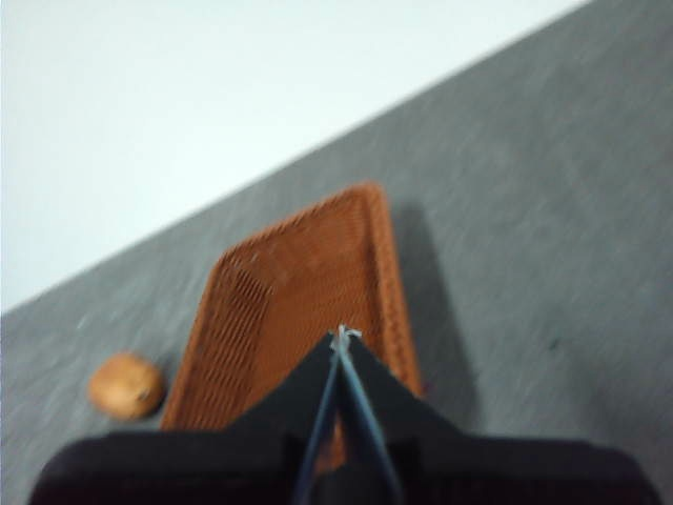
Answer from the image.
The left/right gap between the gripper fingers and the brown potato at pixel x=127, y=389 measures 19.6 cm to the left.
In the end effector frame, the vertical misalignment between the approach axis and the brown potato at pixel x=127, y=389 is 20.2 cm down.
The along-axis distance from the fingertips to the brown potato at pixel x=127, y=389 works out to 24.3 cm.
